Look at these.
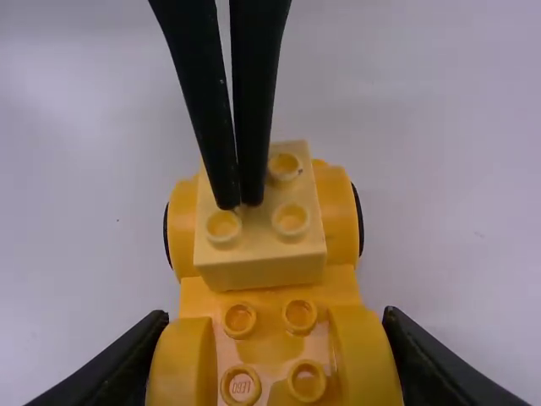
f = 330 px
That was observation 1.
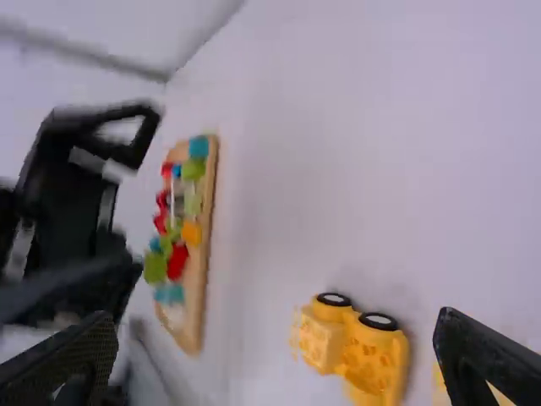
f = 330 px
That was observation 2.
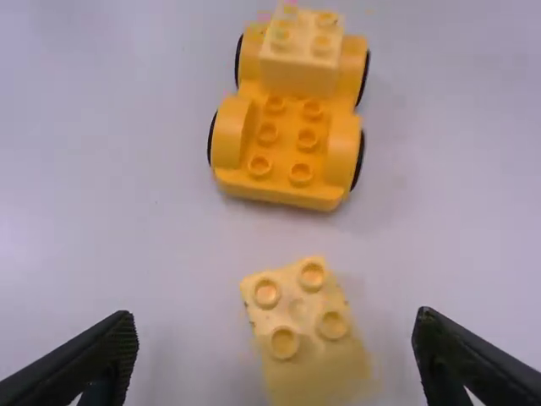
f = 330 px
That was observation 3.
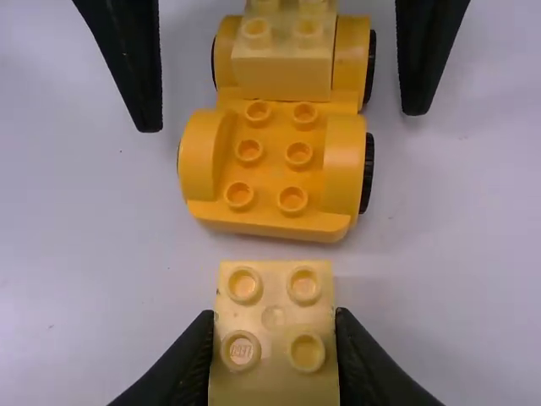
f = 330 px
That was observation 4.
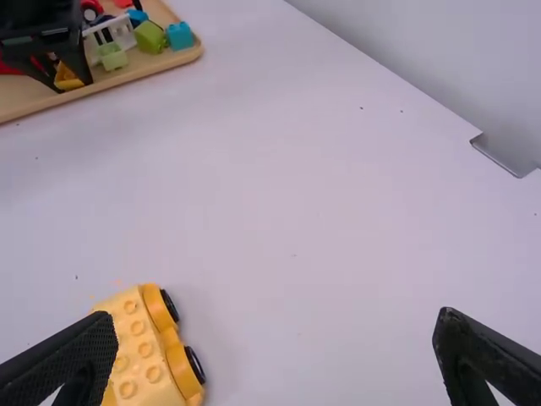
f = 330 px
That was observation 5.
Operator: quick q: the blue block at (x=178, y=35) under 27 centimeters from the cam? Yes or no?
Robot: No.
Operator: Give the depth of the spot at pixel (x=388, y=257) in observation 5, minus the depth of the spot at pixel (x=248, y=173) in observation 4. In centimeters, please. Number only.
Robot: 17.9
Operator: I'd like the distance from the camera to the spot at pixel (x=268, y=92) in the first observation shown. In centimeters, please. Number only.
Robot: 6.1
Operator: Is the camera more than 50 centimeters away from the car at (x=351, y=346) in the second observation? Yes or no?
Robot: No.
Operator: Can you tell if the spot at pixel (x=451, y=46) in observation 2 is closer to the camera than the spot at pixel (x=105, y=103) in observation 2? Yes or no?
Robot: Yes.
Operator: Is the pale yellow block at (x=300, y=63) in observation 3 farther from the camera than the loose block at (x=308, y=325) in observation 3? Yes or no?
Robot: Yes.
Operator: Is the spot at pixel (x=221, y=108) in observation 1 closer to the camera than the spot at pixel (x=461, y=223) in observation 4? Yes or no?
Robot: Yes.
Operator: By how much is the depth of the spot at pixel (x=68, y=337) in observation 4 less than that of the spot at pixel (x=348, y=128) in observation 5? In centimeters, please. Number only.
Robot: 27.3
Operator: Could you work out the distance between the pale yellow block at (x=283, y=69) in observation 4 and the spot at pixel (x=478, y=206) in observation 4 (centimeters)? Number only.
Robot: 8.0
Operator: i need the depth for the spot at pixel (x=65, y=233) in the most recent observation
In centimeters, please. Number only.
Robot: 30.2
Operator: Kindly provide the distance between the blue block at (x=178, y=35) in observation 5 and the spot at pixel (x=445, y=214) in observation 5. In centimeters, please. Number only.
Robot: 42.0
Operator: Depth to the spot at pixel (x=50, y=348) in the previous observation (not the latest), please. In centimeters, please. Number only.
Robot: 11.0
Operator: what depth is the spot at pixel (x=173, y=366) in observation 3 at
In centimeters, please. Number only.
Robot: 11.6
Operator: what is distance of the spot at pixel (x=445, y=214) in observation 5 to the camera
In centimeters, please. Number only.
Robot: 31.0
